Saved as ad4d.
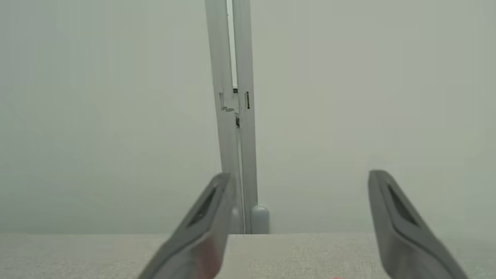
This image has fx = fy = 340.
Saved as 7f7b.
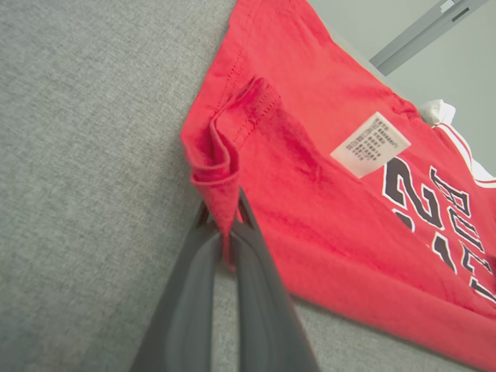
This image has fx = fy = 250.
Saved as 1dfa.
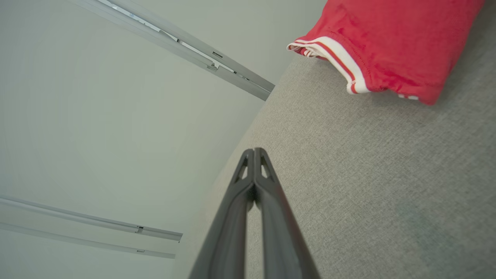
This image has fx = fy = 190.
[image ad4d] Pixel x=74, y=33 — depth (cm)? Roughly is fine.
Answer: 67
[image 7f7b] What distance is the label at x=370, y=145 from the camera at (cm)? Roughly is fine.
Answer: 14
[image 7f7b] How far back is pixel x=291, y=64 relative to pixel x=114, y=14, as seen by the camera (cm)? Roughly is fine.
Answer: 7
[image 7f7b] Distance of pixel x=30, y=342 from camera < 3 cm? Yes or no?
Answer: no
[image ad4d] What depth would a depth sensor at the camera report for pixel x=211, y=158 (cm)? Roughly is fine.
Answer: 73
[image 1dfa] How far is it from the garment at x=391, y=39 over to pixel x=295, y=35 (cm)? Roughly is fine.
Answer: 58
